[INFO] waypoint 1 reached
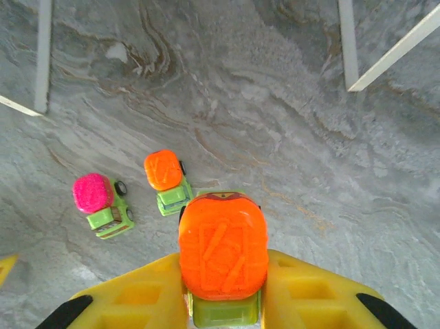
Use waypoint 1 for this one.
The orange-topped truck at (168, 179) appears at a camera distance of 19.7 centimeters.
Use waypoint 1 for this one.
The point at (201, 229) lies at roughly 7.1 centimeters from the camera.
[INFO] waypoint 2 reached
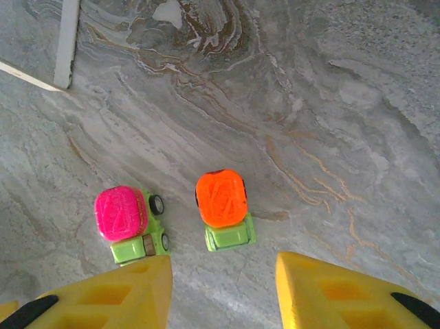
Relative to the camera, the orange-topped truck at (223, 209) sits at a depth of 13.6 centimeters.
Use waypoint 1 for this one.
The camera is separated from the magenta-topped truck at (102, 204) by 20.1 centimeters.
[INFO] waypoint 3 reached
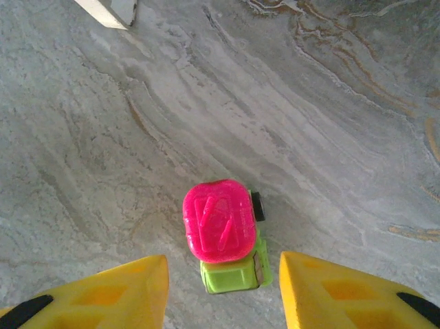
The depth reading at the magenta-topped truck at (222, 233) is 9.2 centimeters.
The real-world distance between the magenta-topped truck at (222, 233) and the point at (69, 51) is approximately 11.7 centimeters.
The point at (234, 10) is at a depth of 12.1 centimeters.
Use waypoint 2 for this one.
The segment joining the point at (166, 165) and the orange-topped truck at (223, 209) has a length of 5.9 centimeters.
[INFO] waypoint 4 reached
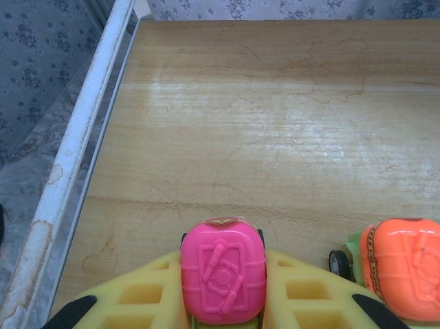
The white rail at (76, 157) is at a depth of 11.7 centimeters.
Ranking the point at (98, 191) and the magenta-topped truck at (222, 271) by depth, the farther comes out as the point at (98, 191).
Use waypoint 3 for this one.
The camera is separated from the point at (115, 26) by 12.1 centimeters.
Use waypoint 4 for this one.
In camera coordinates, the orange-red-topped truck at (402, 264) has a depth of 7.8 centimeters.
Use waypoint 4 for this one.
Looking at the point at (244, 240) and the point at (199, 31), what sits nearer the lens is the point at (244, 240).
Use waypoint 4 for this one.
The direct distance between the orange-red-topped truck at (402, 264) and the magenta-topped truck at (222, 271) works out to 5.3 centimeters.
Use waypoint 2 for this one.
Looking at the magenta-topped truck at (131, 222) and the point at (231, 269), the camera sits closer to the magenta-topped truck at (131, 222).
